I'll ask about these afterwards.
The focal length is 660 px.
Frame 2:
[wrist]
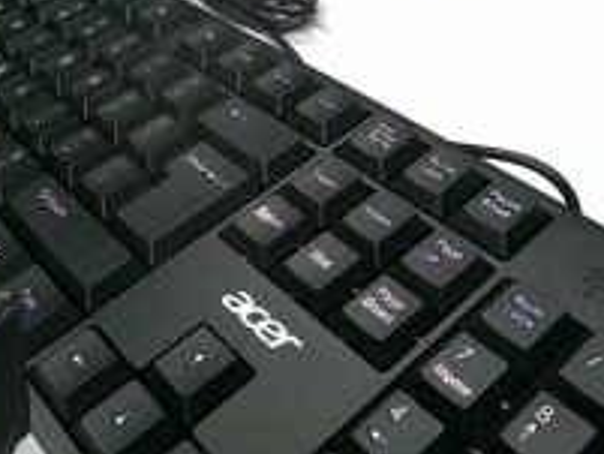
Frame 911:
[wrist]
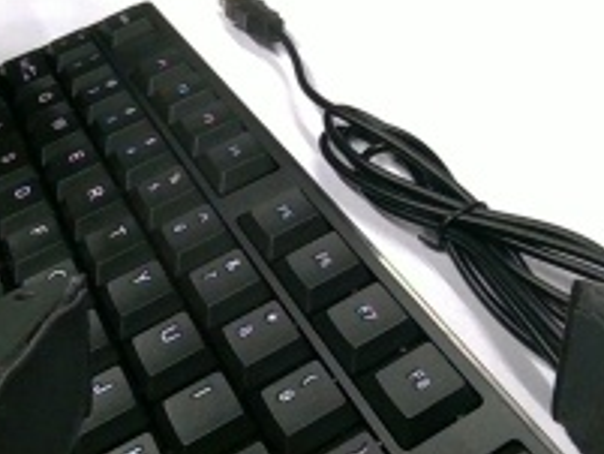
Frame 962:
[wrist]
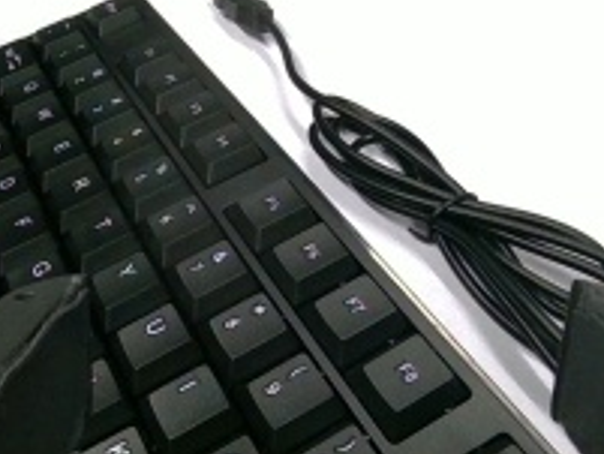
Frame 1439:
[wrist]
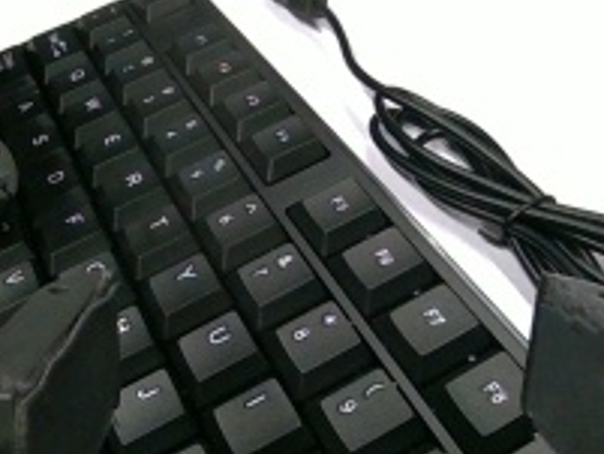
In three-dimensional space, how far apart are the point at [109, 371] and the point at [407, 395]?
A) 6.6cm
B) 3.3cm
A
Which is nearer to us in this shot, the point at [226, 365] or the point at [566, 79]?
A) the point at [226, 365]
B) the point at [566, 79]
A
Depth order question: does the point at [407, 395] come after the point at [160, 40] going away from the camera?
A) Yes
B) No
B
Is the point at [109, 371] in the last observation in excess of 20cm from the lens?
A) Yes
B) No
B
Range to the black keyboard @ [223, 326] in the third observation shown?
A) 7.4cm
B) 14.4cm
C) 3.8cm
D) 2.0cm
B
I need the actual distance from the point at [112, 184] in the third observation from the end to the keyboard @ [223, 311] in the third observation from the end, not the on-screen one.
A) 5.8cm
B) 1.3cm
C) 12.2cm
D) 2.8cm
A
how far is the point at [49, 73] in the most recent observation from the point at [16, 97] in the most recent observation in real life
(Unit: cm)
1.4cm.
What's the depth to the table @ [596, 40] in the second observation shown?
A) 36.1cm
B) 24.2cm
B
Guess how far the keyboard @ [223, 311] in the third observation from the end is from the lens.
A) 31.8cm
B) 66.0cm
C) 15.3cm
C
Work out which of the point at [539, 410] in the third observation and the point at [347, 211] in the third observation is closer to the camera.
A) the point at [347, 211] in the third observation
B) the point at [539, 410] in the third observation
B
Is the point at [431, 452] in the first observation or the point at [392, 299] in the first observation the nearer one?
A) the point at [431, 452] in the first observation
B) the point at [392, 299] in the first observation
A
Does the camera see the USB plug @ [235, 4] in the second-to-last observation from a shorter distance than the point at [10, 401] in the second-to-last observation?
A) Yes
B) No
B
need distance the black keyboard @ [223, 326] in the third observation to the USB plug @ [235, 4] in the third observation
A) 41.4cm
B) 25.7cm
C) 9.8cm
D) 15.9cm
D
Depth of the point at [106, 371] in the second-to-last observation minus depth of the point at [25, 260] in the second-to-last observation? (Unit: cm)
-2.5cm.
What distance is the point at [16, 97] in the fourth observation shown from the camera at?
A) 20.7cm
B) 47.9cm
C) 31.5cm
A
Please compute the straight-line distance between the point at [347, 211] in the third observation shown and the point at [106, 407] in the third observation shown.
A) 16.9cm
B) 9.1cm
B
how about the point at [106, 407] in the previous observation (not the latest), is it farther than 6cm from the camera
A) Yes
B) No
A
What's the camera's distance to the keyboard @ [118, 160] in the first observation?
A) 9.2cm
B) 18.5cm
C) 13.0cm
B
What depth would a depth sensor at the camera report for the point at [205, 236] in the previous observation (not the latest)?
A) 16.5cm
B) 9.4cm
A
